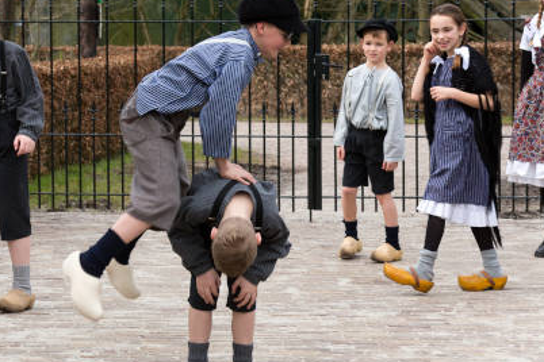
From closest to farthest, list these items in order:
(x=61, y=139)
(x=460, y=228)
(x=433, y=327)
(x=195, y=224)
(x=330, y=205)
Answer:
(x=195, y=224), (x=433, y=327), (x=460, y=228), (x=330, y=205), (x=61, y=139)

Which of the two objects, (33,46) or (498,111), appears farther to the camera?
(33,46)

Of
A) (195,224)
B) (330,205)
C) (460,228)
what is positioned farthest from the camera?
(330,205)

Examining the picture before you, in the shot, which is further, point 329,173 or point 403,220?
point 329,173

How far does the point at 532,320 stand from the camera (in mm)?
9758

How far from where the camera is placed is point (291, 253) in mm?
13165

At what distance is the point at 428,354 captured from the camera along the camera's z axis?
8.69m

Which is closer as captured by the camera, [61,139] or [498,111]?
[498,111]

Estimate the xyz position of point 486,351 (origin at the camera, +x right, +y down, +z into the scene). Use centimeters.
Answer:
(95, 76, 876)

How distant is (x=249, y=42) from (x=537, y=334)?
8.89 feet

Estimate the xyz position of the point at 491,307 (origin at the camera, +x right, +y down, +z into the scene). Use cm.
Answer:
(115, 66, 1031)

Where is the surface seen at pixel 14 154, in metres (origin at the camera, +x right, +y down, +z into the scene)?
(-1.32, -0.14, 10.12)

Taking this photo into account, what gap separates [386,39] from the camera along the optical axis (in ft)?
40.0

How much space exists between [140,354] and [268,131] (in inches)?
860

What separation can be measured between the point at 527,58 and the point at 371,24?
115 centimetres

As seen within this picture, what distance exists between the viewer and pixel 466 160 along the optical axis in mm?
10743

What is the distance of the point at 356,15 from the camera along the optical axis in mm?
40256

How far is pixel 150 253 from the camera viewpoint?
1316 cm

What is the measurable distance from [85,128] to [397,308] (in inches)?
561

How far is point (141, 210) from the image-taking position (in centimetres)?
721

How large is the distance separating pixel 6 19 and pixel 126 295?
10.8m

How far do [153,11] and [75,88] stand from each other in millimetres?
26568

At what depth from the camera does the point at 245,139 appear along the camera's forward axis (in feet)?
99.6
